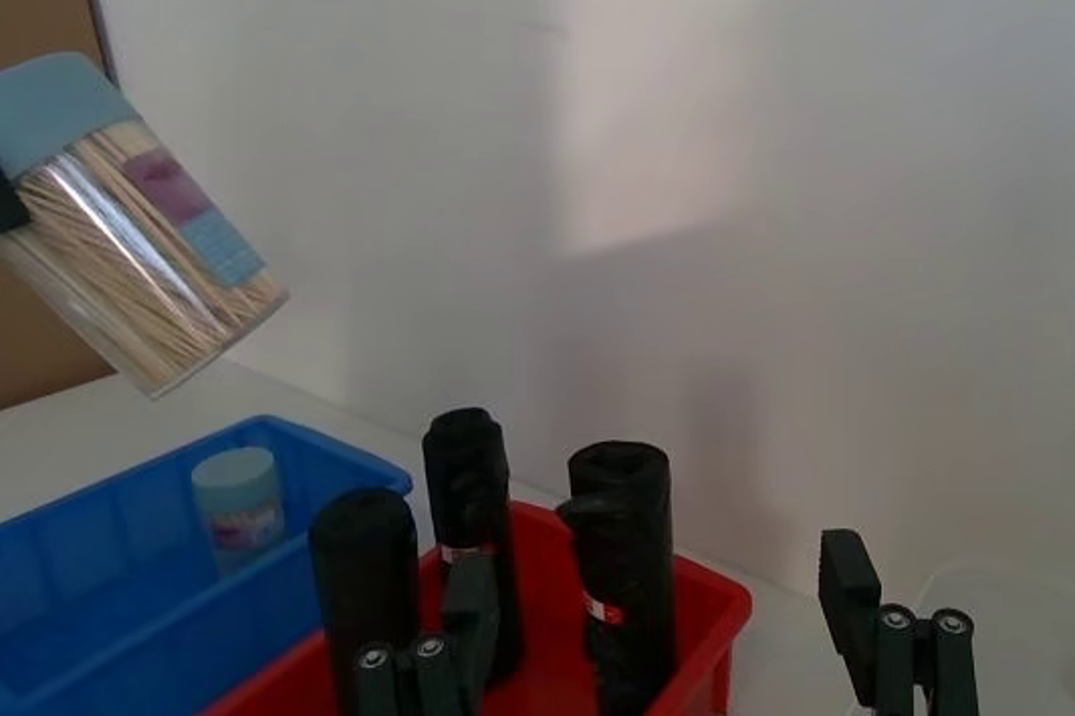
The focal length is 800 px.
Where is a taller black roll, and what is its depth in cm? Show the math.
Location: (614, 513)
Endpoints: (583, 587), (671, 582)
Size in pixels = √((671 − 583)² + (587 − 582)²) = 88 px
True size ≈ 4.2 cm
Distance from the camera = focal length × true size / size in pixels = 800 × 4.2 / 88 = 38.2 cm
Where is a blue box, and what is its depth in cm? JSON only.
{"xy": [107, 563], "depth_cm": 52.5}
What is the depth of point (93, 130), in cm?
19.3
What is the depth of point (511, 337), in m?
0.605
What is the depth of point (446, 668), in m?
0.137
